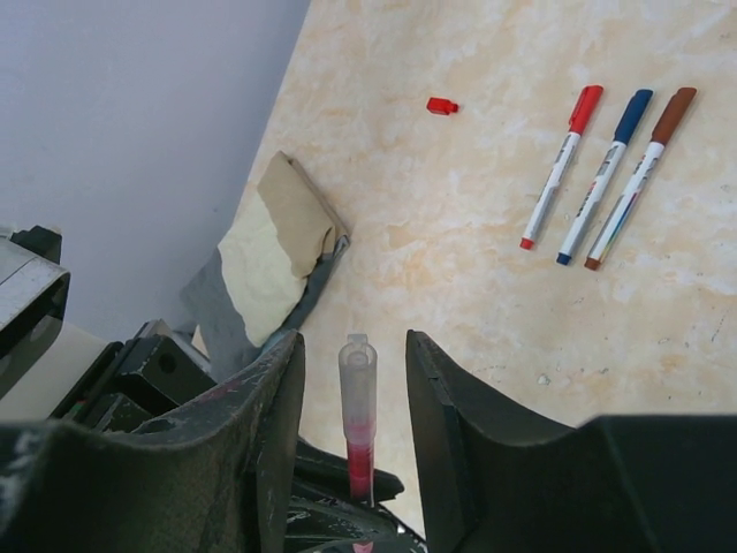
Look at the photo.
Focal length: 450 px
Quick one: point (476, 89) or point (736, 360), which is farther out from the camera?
point (476, 89)
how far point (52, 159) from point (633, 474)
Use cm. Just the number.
69.6
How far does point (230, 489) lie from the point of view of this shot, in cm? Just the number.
6.2
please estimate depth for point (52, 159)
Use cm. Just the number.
56.3
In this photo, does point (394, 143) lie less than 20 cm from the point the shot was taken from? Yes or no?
No
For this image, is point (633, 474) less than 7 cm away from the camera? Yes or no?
Yes
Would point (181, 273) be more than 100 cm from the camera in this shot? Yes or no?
No
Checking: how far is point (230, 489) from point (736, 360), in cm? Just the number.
32.2
